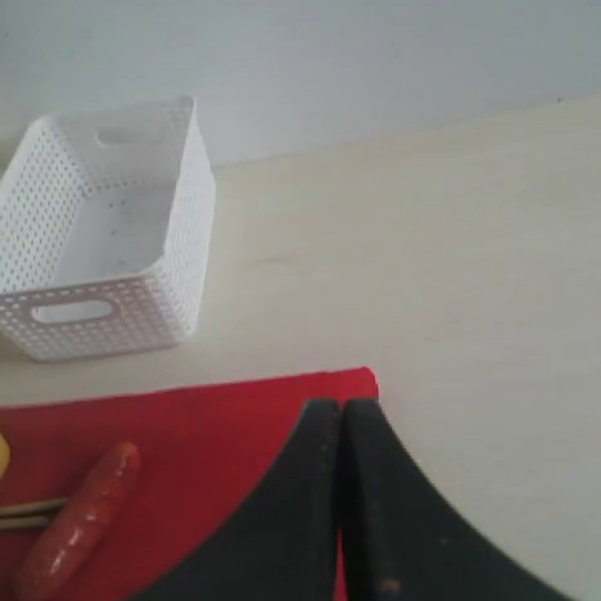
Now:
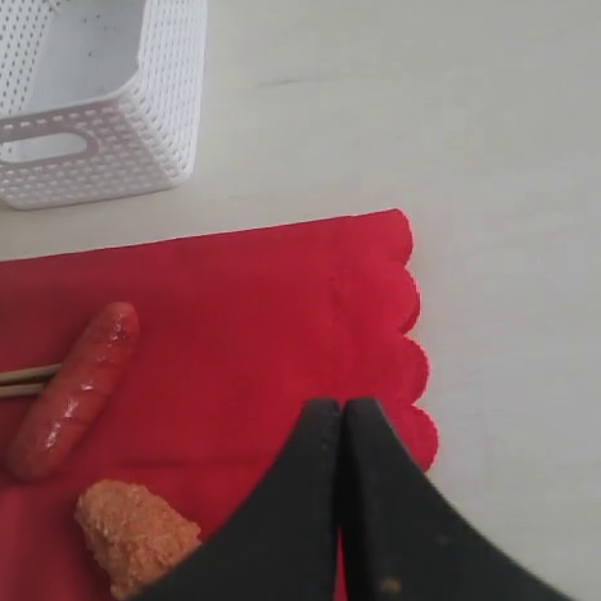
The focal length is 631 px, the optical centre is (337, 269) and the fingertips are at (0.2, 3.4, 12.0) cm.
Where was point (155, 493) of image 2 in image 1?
out of view
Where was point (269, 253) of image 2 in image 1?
[258, 401]
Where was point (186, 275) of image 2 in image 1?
[186, 419]
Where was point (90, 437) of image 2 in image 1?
[90, 564]
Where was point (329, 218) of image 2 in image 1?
[310, 374]
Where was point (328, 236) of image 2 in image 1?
[308, 388]
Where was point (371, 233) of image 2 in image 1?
[344, 386]
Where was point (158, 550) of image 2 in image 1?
out of view
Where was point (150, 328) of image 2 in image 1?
[151, 465]
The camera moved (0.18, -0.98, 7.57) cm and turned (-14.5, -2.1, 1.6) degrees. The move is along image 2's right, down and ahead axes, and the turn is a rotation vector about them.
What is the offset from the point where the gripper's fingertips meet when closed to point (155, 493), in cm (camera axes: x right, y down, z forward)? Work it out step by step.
In image 1: out of view, so can't triangulate
Estimated depth ≈ 30.2 cm
Right of the camera ≈ -8.6 cm
Down from the camera ≈ 10.6 cm
Offset = (right, down, depth) − fingertips = (-8.6, 10.6, 30.2) − (0.2, 3.4, 12.0) = (-8.8, 7.2, 18.2) cm
Would closing now pinch that exact spot? no
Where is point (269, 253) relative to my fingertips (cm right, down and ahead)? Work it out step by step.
In image 1: (258, 401)
Lens distortion: small, but there's too little parallax to triangulate reliably
Estimated depth ≈ 34.5 cm
Right of the camera = (x − centre x) × depth / focal length = (269 − 337) × 34.5 / 631 = -3.7 cm
Down from the camera = (y − centre y) × depth / focal length = (253 − 269) × 34.5 / 631 = -0.9 cm
Offset = (right, down, depth) − fingertips = (-3.7, -0.9, 34.5) − (0.2, 3.4, 12.0) = (-3.9, -4.3, 22.5) cm
Would closing now pinch that exact spot? no
